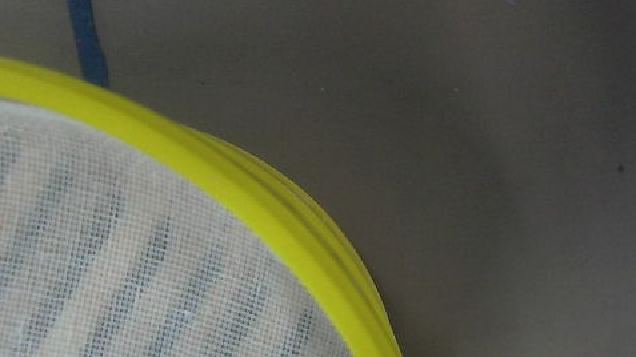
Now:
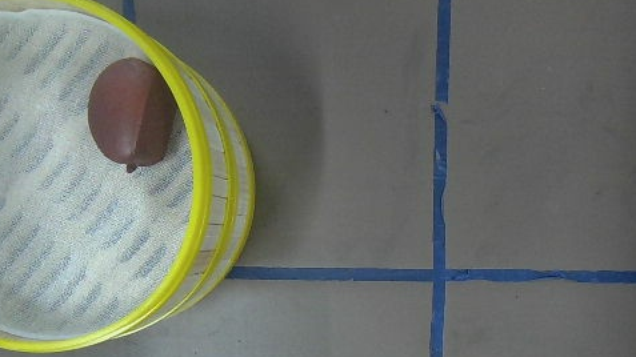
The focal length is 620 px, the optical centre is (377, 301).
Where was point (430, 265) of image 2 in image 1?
out of view
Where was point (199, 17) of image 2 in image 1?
[238, 46]
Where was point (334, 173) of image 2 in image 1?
[538, 299]
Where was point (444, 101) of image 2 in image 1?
out of view
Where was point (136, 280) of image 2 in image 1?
out of view
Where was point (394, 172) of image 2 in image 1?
out of view
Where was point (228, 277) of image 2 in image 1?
out of view
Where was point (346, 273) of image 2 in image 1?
out of view
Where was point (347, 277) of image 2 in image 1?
out of view
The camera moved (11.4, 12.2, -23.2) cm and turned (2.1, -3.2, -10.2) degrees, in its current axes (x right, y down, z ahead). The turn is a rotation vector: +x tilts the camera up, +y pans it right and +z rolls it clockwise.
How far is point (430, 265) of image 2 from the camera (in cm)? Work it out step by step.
In image 1: out of view, so can't triangulate
Depth ~ 49.4 cm
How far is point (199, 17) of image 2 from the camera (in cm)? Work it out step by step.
In image 1: (238, 46)
Lens distortion: small
Without the rotation = (238, 46) rotated by (-2.1, 3.2, 10.2) degrees = (320, 57)
Shift in x = 320 - 199 = 121 px
Pixels from centre = 320 - 377 = -57 px
Depth = (focal length * move right - pixels from centre * move ahead) / shift = (620 * 11.4 - (-57) * (-23.2)) / 121 = (7068 - 1322.4) / 121 = 5745.6 / 121 = 47.5 cm
